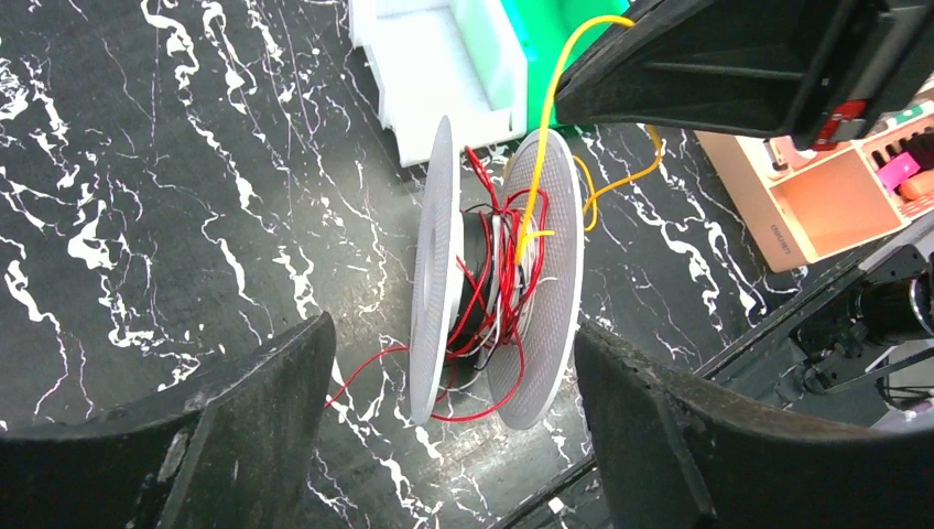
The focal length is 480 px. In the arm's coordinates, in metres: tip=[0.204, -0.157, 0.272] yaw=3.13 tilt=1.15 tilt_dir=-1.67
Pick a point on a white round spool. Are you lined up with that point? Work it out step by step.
White round spool: pixel (445, 217)
Going straight down, the gripper lands at: (392, 371)
Error right in the picture ≈ 0.010 m
Error up in the picture ≈ 0.065 m
Picture right, in the arm's axes = (cos(yaw), sin(yaw)) = (cos(3.13), sin(3.13)) = (-1.000, 0.012)
Picture up, in the arm's axes = (-sin(yaw), cos(yaw)) = (-0.012, -1.000)
Move = error right × picture right + error up × picture up = 0.010 × (-1.000, 0.012) + 0.065 × (-0.012, -1.000) = (-0.011, -0.065) m
Goal = tip + move = (0.204, -0.157) + (-0.011, -0.065) = (0.193, -0.222) m
Distance to move = √((-0.011)² + (-0.065)²) = 0.066 m
Lined up (within 0.02 m)? 0.066 ≥ 0.02, so no
